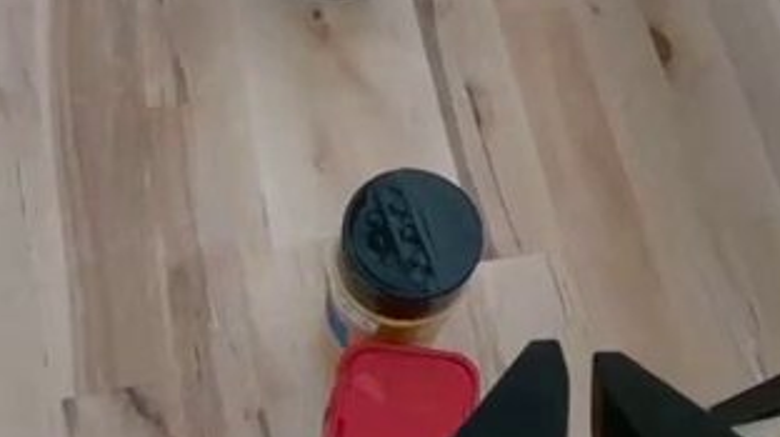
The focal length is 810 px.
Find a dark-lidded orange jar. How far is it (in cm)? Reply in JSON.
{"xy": [403, 265], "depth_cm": 24.9}
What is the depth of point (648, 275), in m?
0.40
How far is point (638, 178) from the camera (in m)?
0.42
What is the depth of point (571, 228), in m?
0.40
